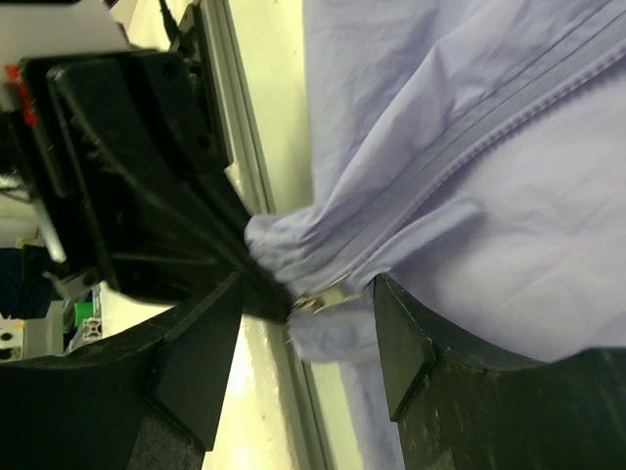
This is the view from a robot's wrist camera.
**To keep the zipper teeth @ (597, 69) from colliding with the metal zipper slider @ (335, 294), which sideways direction in the image should it not be moved, right or left?
A) left B) right**
A

**Would 'it's to the left of the metal zipper slider @ (335, 294)' be a correct hint for locating the zipper teeth @ (597, 69) in this photo?
A) yes B) no**
B

**When a scanner sweeps this picture from top to bottom, does it reach the zipper teeth @ (597, 69) later than the metal zipper slider @ (335, 294)?
A) yes B) no**
B

